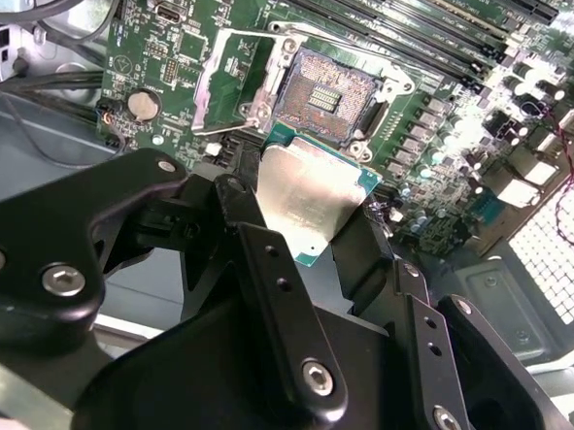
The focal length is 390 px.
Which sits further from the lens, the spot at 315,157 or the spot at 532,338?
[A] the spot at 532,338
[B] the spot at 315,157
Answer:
[A] the spot at 532,338
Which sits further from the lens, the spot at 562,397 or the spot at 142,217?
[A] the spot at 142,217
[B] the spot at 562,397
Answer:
[B] the spot at 562,397
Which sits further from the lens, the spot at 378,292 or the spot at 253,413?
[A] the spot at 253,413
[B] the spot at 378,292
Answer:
[B] the spot at 378,292
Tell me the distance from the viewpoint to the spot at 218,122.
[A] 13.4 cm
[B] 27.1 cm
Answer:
[B] 27.1 cm
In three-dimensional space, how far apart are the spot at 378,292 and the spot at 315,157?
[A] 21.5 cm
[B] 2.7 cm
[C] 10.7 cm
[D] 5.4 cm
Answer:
[D] 5.4 cm
